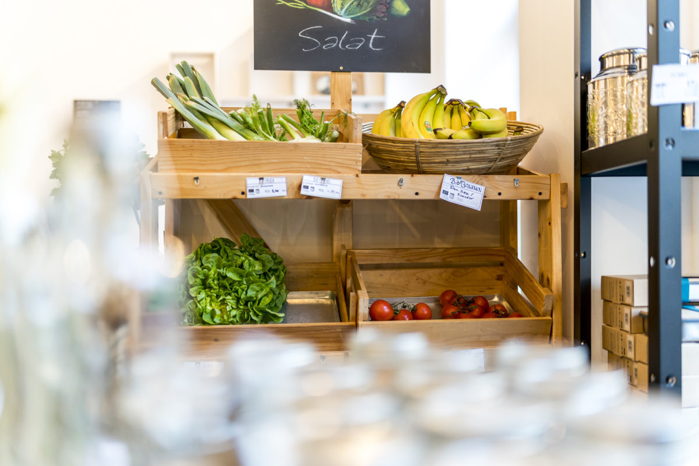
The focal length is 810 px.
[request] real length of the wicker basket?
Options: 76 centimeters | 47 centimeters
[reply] 47 centimeters
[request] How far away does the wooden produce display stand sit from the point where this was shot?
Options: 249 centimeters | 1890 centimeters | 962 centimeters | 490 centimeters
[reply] 249 centimeters
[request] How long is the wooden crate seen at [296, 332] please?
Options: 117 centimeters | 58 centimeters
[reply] 58 centimeters
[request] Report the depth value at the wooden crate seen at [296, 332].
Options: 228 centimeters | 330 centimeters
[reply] 228 centimeters
